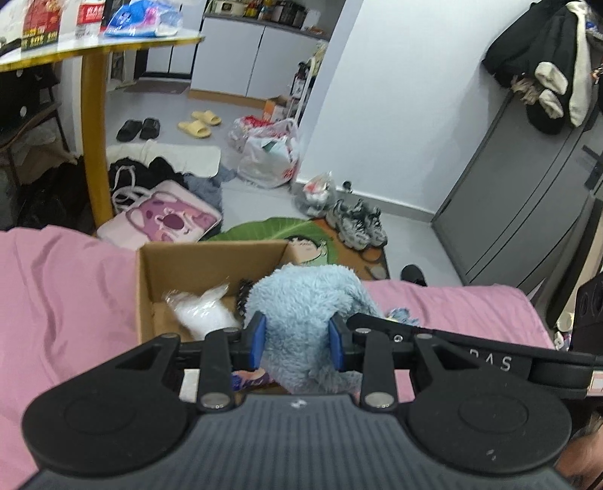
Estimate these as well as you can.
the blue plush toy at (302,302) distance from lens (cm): 14.3
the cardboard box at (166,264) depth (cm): 25.0
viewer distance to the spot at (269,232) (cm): 112.8
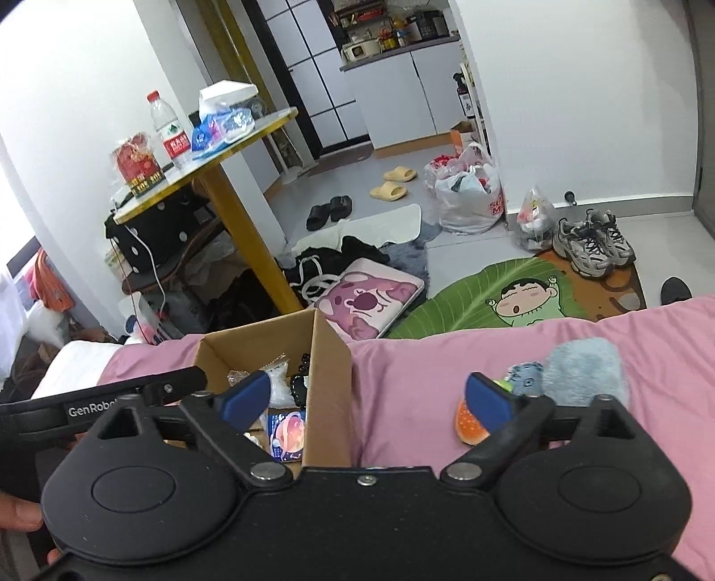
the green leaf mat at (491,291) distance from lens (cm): 102.0
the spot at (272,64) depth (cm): 231.5
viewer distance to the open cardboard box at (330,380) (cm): 28.9
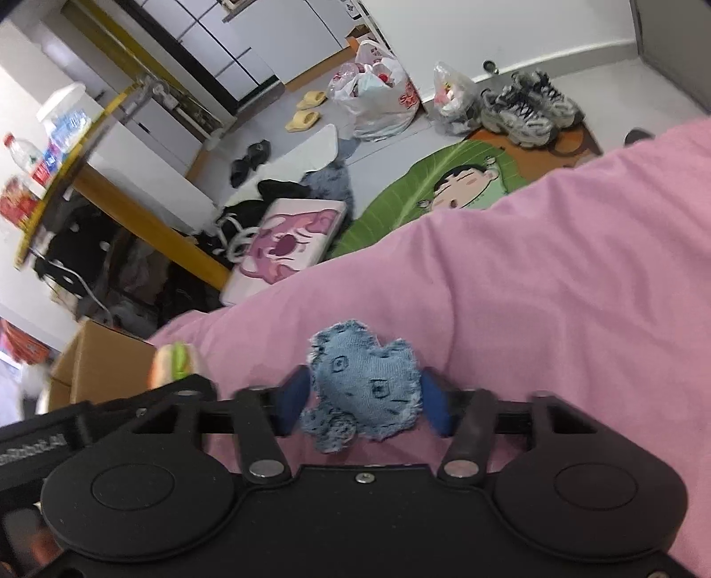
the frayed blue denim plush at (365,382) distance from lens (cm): 15.2
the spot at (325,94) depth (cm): 153.3
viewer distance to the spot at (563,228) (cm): 14.0
